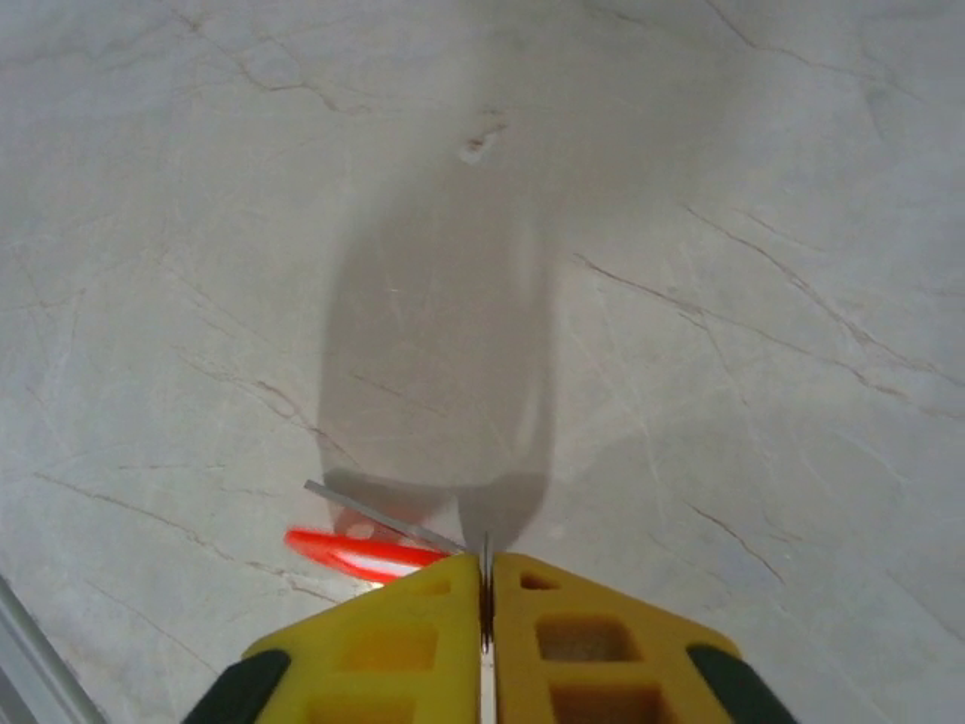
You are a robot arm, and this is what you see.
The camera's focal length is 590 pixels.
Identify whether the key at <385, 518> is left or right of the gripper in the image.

The key at <385, 518>? left.

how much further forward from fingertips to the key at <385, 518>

Approx. 1.2in.

